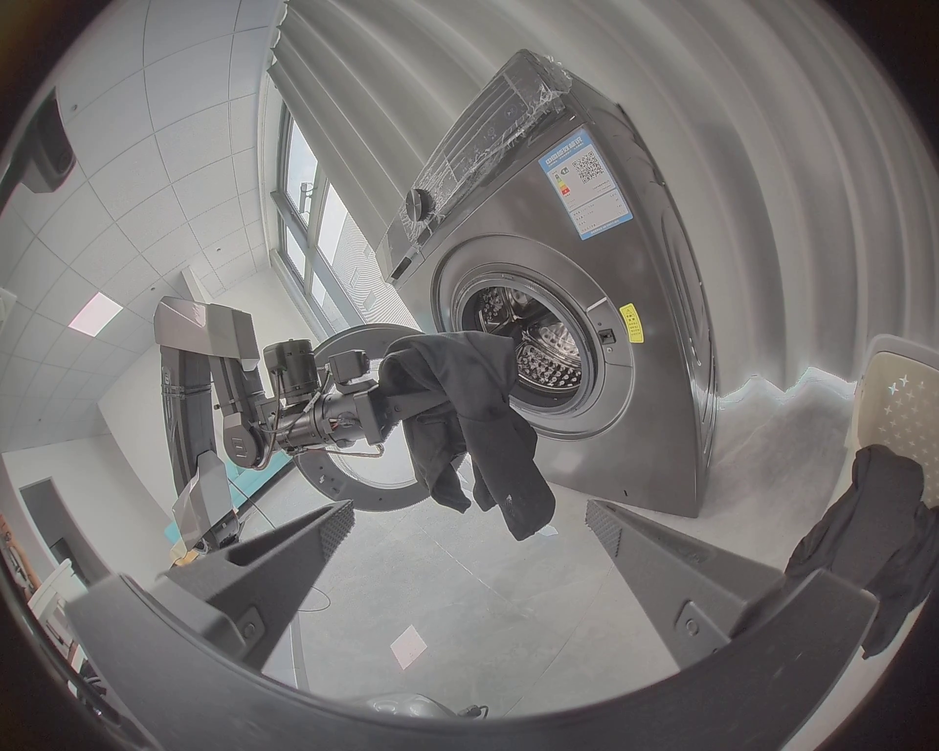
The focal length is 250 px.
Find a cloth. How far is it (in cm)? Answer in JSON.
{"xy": [471, 366], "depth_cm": 21.5}
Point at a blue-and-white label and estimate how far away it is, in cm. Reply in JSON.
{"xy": [575, 168], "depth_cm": 21.8}
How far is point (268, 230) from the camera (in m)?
2.54
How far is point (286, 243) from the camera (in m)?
2.84
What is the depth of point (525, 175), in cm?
25.8
